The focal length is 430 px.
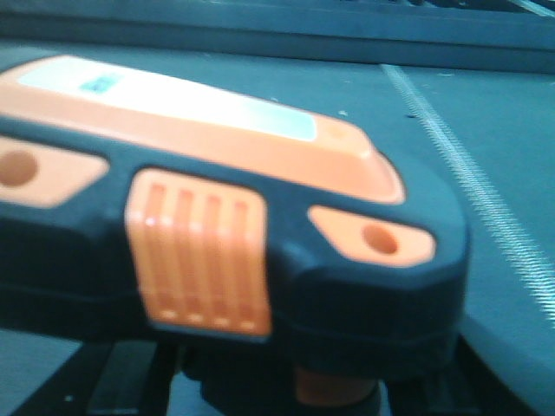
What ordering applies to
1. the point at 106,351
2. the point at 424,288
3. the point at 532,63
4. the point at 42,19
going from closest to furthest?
the point at 424,288 < the point at 106,351 < the point at 42,19 < the point at 532,63

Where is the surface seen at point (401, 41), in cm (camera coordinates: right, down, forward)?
(21.0, -25.7, 72.9)

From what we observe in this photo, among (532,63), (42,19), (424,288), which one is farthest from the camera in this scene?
(532,63)

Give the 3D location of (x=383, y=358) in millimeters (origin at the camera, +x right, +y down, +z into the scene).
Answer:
(16, 25, 64)

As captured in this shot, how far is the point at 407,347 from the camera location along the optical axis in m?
0.06

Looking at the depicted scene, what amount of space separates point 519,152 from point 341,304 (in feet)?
1.73

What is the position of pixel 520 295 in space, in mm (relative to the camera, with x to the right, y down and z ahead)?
(177, 74, 315)

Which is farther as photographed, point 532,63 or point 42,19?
point 532,63

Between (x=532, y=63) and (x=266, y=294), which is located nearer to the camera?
(x=266, y=294)

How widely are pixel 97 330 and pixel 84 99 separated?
3.7 centimetres

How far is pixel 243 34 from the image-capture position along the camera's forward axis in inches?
28.43

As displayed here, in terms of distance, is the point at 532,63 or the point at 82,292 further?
the point at 532,63

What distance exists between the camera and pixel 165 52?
719 millimetres

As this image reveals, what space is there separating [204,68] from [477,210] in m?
0.46

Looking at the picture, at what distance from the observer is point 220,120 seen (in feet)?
0.25

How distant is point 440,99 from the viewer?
630mm

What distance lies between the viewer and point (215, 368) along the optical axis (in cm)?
9.2

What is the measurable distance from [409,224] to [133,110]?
49mm

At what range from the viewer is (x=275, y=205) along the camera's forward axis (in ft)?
0.21

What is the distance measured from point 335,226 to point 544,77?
84.7cm

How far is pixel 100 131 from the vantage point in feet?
0.22

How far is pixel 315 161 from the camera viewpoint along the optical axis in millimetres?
74

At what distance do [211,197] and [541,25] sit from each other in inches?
33.33
